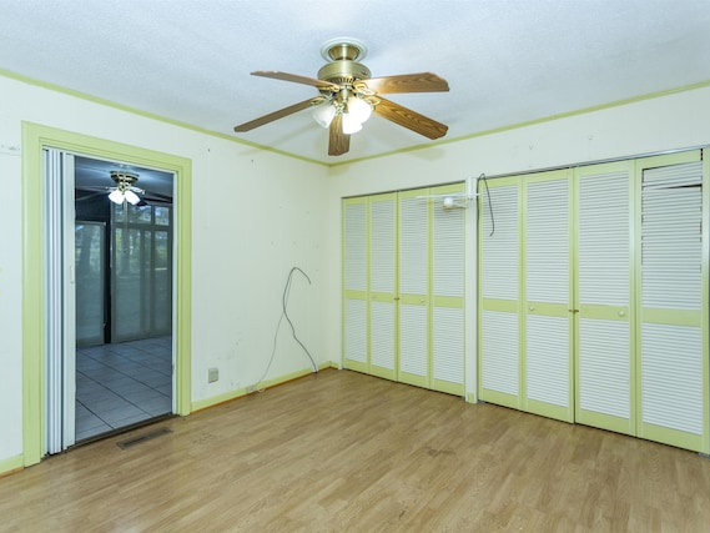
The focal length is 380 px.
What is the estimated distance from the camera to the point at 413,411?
336 centimetres

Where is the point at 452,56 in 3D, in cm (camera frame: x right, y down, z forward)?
(56, -121, 218)

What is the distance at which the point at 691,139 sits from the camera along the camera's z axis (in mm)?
2599

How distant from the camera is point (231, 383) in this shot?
3.61 m

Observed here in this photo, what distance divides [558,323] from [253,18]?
10.0ft

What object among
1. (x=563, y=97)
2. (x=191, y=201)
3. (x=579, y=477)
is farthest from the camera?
(x=191, y=201)

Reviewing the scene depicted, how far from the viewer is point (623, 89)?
2615 millimetres

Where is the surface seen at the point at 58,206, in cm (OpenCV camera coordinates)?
(-207, -42, 258)

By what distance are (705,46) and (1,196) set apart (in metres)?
4.20

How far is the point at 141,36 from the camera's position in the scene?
1956mm

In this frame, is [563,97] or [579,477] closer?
[579,477]

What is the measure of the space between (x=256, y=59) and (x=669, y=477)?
3543 mm

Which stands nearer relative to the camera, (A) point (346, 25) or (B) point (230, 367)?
(A) point (346, 25)

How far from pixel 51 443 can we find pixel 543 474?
3.26 metres

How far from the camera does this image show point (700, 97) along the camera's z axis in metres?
2.56

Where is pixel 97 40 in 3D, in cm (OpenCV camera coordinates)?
(-137, -121, 198)

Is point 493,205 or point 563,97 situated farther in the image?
point 493,205

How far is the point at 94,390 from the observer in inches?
149

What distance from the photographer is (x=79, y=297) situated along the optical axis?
5537 millimetres

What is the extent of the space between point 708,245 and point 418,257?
2205mm

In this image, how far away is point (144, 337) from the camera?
6350 mm

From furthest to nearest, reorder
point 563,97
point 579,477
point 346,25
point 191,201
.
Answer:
1. point 191,201
2. point 563,97
3. point 579,477
4. point 346,25

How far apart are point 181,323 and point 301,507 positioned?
187cm
